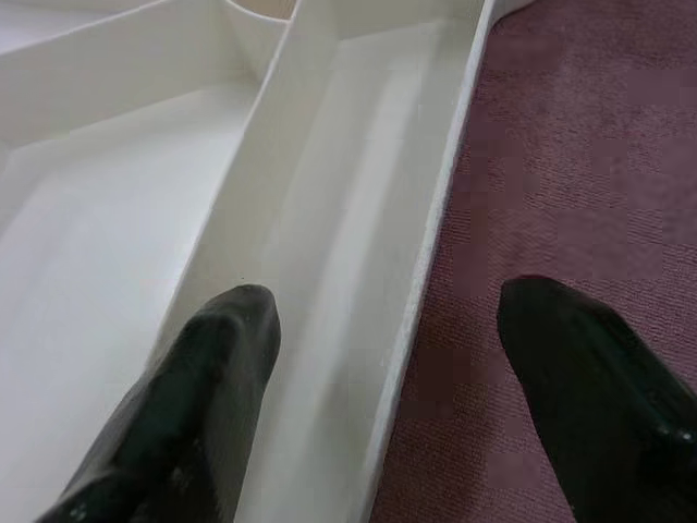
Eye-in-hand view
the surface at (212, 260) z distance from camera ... 12.9 cm
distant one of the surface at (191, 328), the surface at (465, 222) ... the surface at (465, 222)
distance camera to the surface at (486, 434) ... 11.8 cm
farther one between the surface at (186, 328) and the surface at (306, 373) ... the surface at (306, 373)
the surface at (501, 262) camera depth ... 14.0 cm
